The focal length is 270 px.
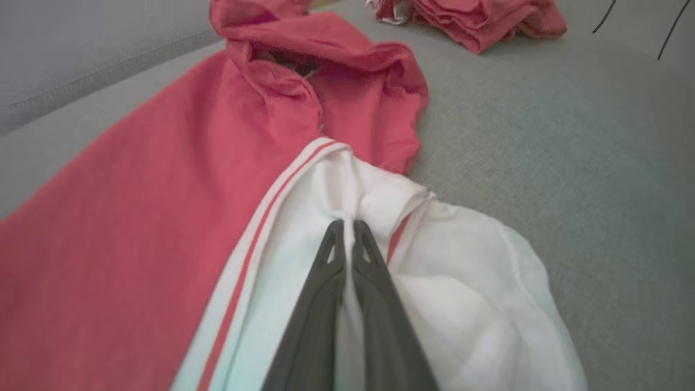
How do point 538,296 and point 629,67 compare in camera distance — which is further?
point 629,67

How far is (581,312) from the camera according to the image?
0.12 m

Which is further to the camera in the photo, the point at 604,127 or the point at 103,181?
the point at 604,127

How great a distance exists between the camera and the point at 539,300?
108mm

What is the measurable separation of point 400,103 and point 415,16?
173 mm

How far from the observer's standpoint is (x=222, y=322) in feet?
0.33

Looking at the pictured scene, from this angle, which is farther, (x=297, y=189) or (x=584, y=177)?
(x=584, y=177)

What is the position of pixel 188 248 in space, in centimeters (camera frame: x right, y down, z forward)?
(-7.2, 1.9, 11.9)

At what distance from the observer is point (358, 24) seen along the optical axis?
29.2 centimetres

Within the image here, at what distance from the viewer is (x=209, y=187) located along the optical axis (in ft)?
0.45

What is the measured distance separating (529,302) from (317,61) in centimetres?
17.9

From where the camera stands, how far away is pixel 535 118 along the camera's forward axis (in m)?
0.20

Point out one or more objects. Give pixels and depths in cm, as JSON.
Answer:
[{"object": "red-and-white fabric garment", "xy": [162, 190], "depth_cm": 13.3}]

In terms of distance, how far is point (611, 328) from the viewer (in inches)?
4.67

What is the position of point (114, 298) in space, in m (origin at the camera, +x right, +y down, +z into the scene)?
(-0.097, 0.038, 0.107)

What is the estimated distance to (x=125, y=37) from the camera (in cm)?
37.0

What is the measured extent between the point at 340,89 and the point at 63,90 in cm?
41.4

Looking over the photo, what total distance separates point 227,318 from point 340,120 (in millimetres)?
124
